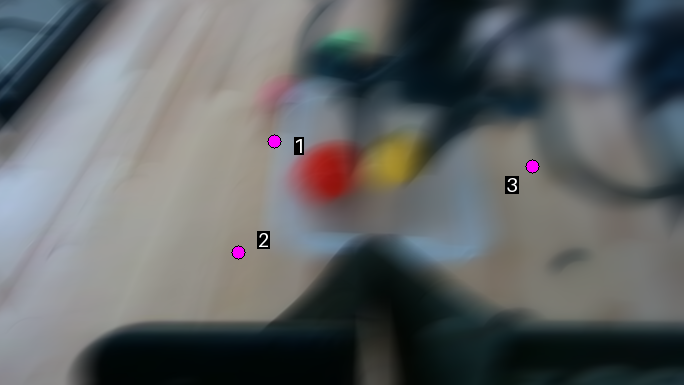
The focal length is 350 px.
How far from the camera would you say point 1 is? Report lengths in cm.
38.0

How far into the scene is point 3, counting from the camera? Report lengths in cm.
41.5

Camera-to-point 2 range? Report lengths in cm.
31.4

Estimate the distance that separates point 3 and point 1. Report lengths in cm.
30.7

